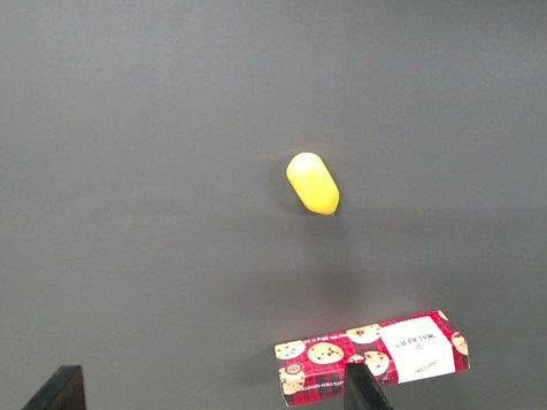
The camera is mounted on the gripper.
- Does the gap between the lens and the spot at pixel (178, 267) exceed 1 m?
= No.
- What's the depth of the spot at pixel (129, 156) in this frame? (in m) Just the number.
= 0.564
- depth of the spot at pixel (145, 172)
(in m) Just the number.
= 0.570
